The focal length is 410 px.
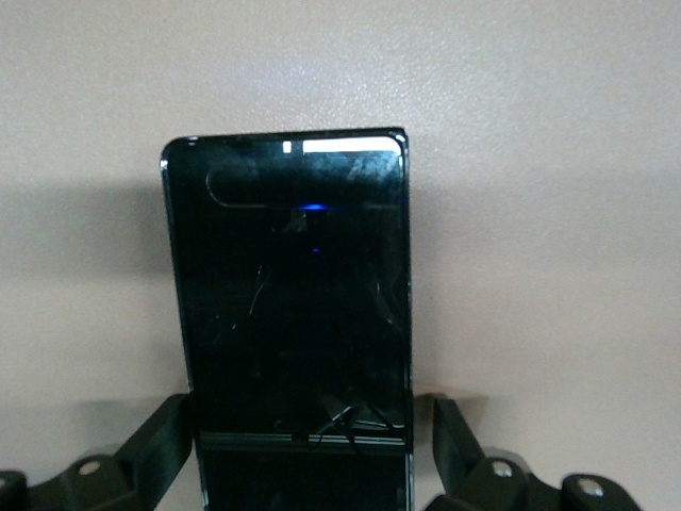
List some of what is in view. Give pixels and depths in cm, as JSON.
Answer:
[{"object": "long black phone", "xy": [293, 308], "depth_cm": 12.2}]

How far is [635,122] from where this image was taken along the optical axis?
13.1cm

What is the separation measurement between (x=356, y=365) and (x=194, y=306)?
5.2 centimetres

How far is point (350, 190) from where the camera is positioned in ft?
0.374

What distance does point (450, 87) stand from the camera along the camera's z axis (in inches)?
4.96

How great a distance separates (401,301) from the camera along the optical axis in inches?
4.75

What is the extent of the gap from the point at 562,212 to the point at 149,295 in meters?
0.139

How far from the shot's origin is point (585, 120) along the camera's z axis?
0.130m

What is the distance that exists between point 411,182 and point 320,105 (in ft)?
0.121

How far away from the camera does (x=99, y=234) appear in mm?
130

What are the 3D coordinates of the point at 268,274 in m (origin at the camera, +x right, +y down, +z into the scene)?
(-0.022, 0.005, 0.120)

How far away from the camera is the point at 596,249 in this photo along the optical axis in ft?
0.455

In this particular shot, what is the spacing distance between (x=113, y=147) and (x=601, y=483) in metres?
0.160

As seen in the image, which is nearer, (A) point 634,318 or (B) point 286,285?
(B) point 286,285

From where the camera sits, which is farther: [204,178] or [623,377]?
[623,377]

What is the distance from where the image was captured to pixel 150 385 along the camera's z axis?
0.464 feet

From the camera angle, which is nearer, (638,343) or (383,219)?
(383,219)

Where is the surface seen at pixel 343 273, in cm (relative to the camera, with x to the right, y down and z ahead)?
(0.0, 0.5, 11.9)
